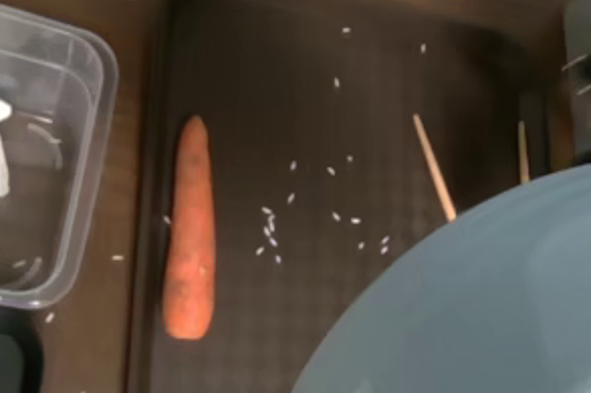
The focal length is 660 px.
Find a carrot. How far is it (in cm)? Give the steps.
Position in the image: (192, 250)
Opposite edges: (186, 339), (199, 118)
Apparent size = √((199 − 186)² + (339 − 118)²) = 221 px
Real size ≈ 13.7 cm
Depth = focal length × real size / apparent size = 660 × 13.7 / 221 = 40.9 cm
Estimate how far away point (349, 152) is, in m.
0.45
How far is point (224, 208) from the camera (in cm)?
41.0
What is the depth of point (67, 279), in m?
0.28
